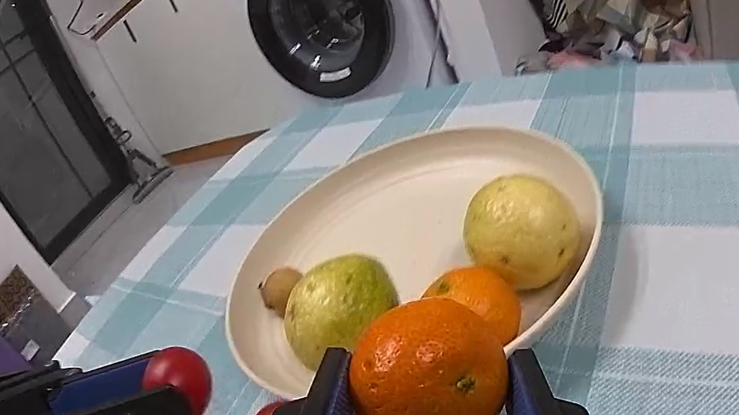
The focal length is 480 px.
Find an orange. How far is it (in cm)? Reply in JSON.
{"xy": [429, 372], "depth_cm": 10.3}
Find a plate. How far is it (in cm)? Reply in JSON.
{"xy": [395, 204], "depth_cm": 29.4}
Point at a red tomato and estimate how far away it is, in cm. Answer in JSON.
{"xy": [180, 368], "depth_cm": 15.8}
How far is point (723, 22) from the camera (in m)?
0.642
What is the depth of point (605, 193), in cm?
24.4
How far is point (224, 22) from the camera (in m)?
1.428
